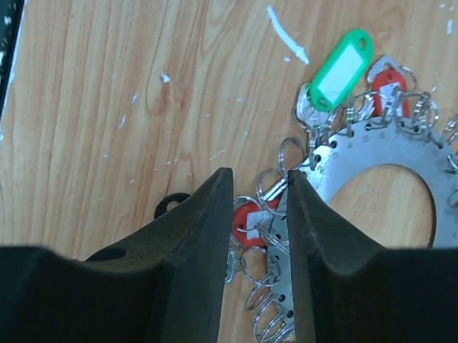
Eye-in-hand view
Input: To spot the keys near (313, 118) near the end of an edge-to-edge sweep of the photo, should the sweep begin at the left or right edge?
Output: left
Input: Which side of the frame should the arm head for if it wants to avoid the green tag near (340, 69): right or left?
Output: left
